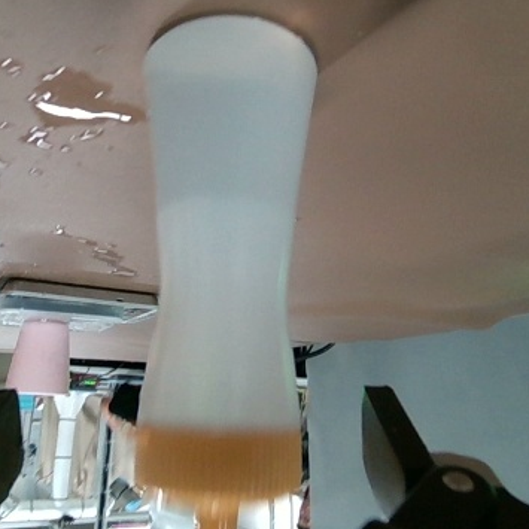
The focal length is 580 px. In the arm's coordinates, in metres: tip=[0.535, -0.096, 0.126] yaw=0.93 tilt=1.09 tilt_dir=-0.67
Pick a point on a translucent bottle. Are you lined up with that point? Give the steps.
Translucent bottle: pixel (230, 78)
Spot straight below the gripper: (214, 57)
Error right in the image ≈ 0.005 m
Error up in the image ≈ -0.010 m
Image right, in the arm's axes = (cos(yaw), sin(yaw)) = (cos(0.93), sin(0.93)) = (0.598, 0.802)
Image up, in the arm's axes = (-sin(yaw), cos(yaw)) = (-0.802, 0.598)
Move = error right × image right + error up × image up = 0.005 × (0.598, 0.802) + (-0.010) × (-0.802, 0.598) = (0.011, -0.002) m
Target = tip + move = (0.535, -0.096) + (0.011, -0.002) = (0.546, -0.098) m
Distance to move = √(0.011² + (-0.002)²) = 0.011 m
Lined up (within 0.02 m)? 0.011 < 0.02, so yes
